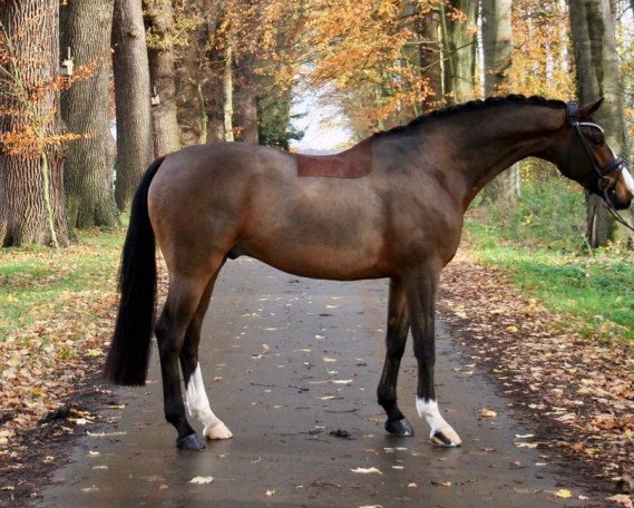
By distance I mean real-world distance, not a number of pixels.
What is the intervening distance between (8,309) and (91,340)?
197 centimetres

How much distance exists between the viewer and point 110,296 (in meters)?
13.7

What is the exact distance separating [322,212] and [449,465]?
181 centimetres

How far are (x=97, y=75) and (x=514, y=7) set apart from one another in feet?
50.6

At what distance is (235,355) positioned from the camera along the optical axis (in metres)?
9.90

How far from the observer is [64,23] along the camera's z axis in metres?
24.6

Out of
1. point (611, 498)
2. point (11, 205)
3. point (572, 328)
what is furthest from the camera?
point (11, 205)

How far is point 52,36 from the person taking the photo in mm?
20053

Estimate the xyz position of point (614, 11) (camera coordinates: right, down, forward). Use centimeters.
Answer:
(825, -672, 2882)

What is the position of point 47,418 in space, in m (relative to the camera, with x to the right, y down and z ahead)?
(-1.91, 1.16, 7.34)

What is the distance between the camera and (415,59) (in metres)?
39.4

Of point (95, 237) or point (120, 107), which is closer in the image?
point (95, 237)

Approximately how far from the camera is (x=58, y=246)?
66.3 feet

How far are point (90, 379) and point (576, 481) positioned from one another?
182 inches

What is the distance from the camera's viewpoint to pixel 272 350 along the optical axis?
1014 cm

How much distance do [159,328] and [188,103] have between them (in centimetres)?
3433

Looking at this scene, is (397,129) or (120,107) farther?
(120,107)

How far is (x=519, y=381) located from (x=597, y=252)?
325 inches

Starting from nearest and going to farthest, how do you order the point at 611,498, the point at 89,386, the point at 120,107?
the point at 611,498 → the point at 89,386 → the point at 120,107

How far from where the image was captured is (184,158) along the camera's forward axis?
22.6ft

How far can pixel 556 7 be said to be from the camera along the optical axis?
38149mm

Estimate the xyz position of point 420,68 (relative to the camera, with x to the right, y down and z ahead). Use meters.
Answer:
(3.16, -5.66, 31.67)

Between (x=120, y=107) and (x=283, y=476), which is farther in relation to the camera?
(x=120, y=107)
